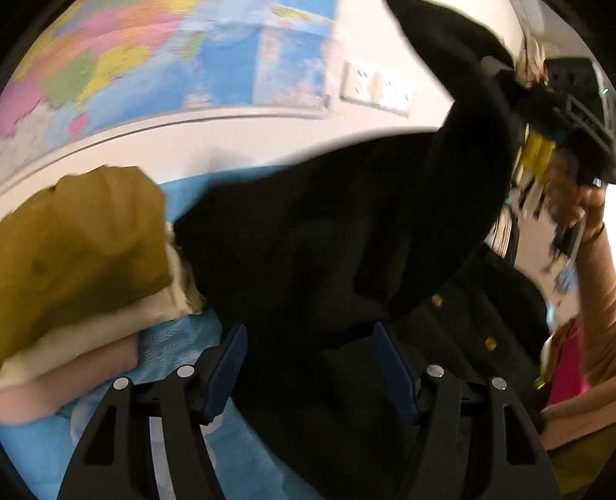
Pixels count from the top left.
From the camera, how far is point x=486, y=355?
Looks like 18.5 cm.
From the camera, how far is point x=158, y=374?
Looks like 15.2 cm.
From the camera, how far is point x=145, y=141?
Looks like 24.9 cm.
